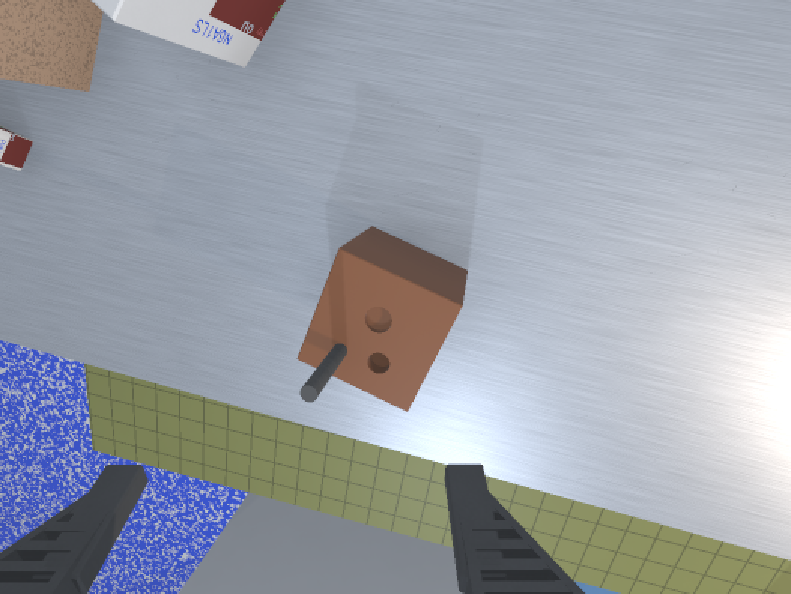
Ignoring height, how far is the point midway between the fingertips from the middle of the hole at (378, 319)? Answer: About 0.8 centimetres
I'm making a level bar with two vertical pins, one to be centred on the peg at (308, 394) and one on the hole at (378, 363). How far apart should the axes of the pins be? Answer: About 2.0 centimetres
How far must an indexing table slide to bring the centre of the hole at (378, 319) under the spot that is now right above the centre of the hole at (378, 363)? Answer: About 2.2 centimetres
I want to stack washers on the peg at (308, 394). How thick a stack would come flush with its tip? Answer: About 4.4 centimetres
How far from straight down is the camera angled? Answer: About 20°
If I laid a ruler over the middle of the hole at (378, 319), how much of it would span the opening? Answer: About 1.3 centimetres
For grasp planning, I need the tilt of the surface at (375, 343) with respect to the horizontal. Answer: About 0°
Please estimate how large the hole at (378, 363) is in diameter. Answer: About 1.1 centimetres
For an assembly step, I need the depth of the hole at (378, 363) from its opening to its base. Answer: About 0.8 centimetres
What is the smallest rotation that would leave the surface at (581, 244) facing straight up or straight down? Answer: About 0°
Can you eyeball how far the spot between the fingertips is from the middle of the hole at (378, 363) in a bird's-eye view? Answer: About 1.5 centimetres
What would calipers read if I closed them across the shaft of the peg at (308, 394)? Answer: About 0.7 centimetres
